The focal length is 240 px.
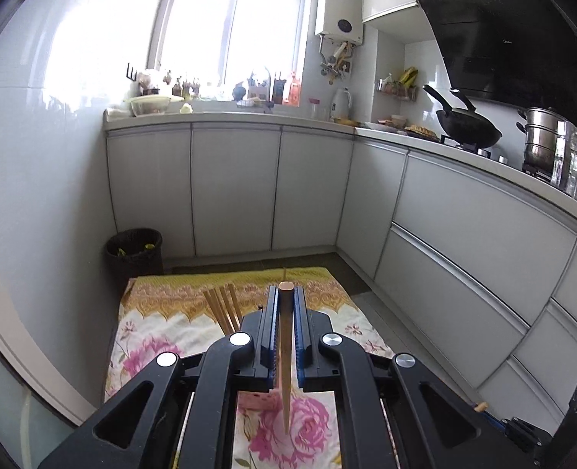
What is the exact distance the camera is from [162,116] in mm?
783

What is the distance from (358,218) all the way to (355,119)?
2.613 feet

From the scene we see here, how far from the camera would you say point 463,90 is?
82.9 centimetres

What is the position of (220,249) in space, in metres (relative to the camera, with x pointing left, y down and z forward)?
(0.348, 0.074, 1.166)

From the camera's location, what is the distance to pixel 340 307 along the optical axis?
0.597m

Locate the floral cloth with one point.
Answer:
(166, 330)

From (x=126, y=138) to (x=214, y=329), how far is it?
2.814ft

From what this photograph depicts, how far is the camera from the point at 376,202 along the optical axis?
1.039 m

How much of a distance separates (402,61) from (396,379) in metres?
1.913

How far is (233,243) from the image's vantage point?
3.856 feet

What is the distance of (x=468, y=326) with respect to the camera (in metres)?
0.586

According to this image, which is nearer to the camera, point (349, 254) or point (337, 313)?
point (337, 313)

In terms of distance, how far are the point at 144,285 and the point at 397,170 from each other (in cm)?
100.8

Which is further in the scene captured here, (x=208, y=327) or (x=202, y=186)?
(x=202, y=186)

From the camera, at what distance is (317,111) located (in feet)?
4.893

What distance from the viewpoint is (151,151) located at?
32.96 inches

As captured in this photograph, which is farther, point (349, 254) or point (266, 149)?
point (349, 254)

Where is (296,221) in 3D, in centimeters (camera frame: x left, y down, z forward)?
(-4.0, -6.8, 125.0)
